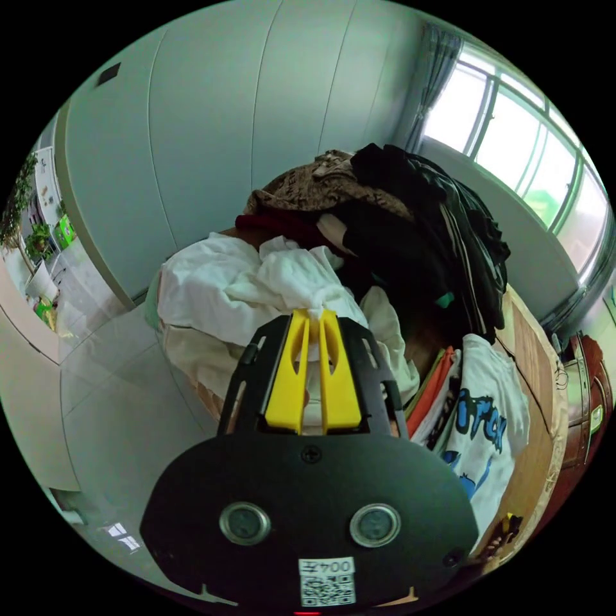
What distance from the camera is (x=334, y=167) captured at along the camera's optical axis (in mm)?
408

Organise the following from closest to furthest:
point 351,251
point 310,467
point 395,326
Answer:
1. point 310,467
2. point 395,326
3. point 351,251

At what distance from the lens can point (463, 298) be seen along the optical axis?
40.3 cm

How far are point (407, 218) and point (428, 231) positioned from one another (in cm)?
6.6

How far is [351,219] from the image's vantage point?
40.4 cm

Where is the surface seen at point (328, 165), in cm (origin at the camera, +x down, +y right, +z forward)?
(-45.4, 5.6, 44.2)

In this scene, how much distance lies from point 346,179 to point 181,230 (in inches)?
42.38

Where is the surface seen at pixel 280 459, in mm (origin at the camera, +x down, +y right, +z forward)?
(44, -9, 44)

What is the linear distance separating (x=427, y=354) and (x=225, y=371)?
19.28 inches

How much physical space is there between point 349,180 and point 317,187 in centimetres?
11.0

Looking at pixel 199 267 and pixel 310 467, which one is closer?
pixel 310 467

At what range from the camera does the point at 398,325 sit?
0.335 meters

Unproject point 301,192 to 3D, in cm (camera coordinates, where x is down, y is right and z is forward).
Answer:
(-38.4, -2.5, 50.1)

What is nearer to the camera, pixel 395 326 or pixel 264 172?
pixel 395 326

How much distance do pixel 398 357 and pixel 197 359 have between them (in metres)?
0.364

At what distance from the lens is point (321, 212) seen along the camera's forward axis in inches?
19.21

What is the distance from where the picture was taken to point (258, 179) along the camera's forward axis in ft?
3.437

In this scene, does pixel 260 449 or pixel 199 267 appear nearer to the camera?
pixel 260 449

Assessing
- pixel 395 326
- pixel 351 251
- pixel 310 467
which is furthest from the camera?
pixel 351 251

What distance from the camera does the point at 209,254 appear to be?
382mm

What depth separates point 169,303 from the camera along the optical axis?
33.3 cm

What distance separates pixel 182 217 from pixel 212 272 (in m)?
0.922

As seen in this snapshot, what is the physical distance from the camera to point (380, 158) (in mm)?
345
